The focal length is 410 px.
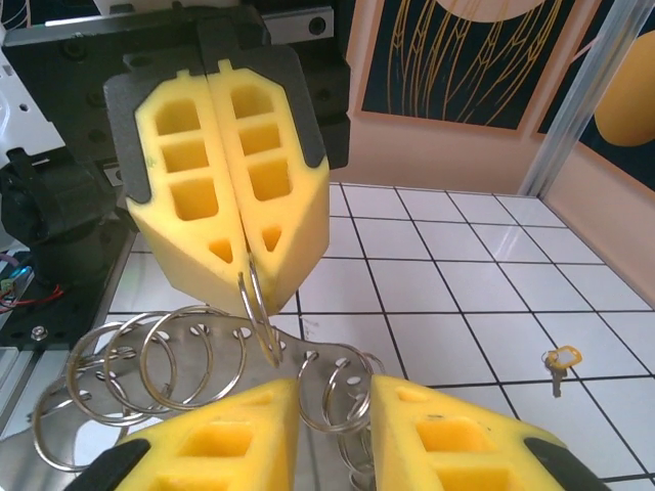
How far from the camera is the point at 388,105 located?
2.287 ft

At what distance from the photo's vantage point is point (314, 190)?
0.329 ft

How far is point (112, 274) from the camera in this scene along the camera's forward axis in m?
0.45

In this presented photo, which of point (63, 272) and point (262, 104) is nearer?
point (262, 104)

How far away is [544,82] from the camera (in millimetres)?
714

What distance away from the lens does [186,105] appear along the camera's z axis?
0.10 metres

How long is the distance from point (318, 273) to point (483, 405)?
9.29 inches

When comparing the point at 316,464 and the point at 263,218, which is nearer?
the point at 263,218

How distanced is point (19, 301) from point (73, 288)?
0.150 ft

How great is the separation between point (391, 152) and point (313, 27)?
62.9cm

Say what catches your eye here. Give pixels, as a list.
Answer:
- flat metal plate (206, 395)

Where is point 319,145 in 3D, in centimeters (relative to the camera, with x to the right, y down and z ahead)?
(-0.2, -2.7, 10.4)

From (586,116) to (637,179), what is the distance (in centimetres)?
16.2

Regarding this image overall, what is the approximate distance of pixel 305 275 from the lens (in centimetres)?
10.9

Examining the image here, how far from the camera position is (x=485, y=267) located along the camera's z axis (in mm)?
578

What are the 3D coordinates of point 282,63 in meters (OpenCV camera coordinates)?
(-0.012, -0.052, 0.112)

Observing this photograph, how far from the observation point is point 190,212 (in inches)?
4.00
